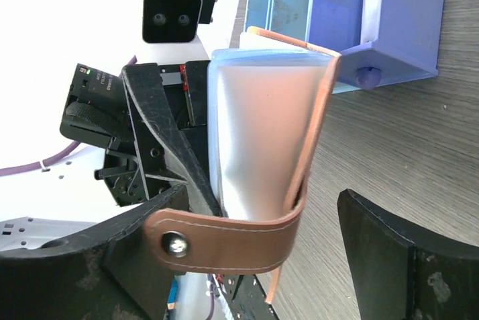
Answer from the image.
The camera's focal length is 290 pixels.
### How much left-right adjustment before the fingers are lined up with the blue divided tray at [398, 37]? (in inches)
Best guess: 3 in to the right.

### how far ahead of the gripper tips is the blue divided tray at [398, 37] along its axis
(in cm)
Around 10 cm to go.

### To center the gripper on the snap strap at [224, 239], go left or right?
My answer: left.

